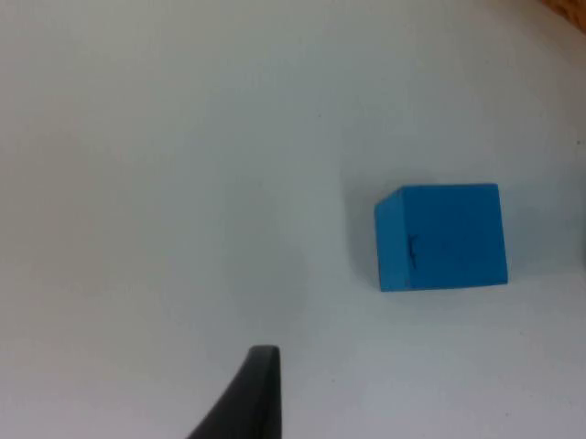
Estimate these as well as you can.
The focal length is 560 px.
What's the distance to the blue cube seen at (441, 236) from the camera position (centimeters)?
From the lens, the blue cube seen at (441, 236) is about 26.8 cm away.
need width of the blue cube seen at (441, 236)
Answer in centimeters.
For the blue cube seen at (441, 236), the width is 6.6 cm.
